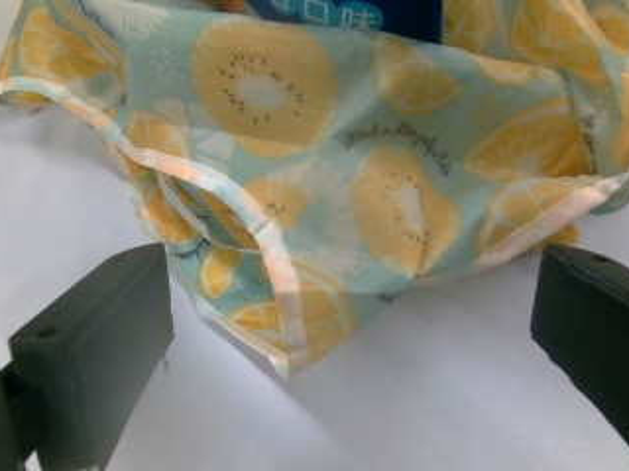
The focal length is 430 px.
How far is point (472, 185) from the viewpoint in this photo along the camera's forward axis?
153 mm

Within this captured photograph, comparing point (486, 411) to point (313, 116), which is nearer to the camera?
point (313, 116)

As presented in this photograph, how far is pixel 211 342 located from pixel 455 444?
0.125 metres

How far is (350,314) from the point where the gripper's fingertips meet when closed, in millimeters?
38

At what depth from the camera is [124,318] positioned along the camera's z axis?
0.074 meters

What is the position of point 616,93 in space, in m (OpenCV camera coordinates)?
(0.099, -0.047, 0.140)

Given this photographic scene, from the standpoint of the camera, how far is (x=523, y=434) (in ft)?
0.612

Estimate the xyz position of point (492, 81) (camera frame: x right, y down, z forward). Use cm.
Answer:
(5.9, -5.1, 14.2)

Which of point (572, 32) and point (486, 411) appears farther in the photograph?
point (486, 411)

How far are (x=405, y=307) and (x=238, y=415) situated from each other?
0.097 meters

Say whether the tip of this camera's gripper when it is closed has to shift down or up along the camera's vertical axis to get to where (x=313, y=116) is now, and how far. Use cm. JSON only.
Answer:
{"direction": "up", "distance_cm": 5.0}

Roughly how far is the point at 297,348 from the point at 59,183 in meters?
0.202

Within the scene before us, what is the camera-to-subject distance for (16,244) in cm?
25.1

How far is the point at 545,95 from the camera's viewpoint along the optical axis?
14.4 centimetres

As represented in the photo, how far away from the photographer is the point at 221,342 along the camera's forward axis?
0.217m

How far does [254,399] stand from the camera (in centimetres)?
20.6

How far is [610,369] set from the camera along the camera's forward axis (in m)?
0.074

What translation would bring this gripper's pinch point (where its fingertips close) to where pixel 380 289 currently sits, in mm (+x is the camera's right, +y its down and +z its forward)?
(13, 10, 30)

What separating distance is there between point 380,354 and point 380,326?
0.013 metres

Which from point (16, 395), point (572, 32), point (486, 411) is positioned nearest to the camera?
point (16, 395)

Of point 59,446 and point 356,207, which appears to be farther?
point 356,207

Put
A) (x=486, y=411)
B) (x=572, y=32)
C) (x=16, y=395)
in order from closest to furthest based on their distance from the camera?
(x=16, y=395) → (x=572, y=32) → (x=486, y=411)

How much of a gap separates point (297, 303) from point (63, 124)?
231 millimetres

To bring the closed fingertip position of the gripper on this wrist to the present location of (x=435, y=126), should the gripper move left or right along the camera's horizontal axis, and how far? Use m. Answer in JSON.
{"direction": "right", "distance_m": 0.033}

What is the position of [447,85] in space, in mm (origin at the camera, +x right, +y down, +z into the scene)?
(44, -50, 141)

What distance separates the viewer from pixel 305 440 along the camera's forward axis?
0.647 feet
